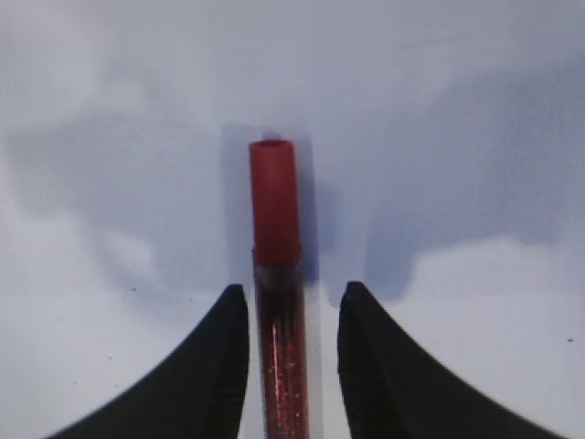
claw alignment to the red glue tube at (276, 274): 0.004 m to the left; 0.007 m up
